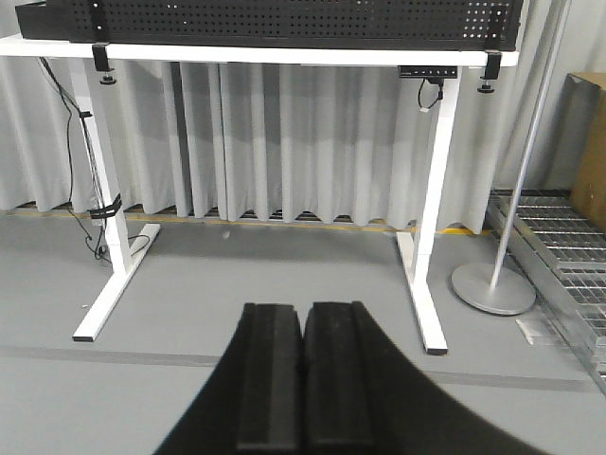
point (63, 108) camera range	1.9 metres
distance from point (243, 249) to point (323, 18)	1.1 metres
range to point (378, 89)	1.8 metres
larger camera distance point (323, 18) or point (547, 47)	point (547, 47)
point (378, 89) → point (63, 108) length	1.2 metres
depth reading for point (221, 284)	1.7 metres
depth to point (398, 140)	1.9 metres
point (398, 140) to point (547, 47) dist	0.6 metres
